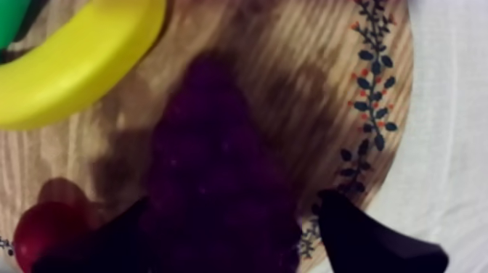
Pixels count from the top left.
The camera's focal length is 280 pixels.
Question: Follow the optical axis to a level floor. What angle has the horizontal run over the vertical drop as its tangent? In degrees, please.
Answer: 20

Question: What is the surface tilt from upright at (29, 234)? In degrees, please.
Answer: 49

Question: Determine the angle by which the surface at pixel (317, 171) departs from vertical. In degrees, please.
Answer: 82

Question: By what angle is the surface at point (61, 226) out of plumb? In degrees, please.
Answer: 12

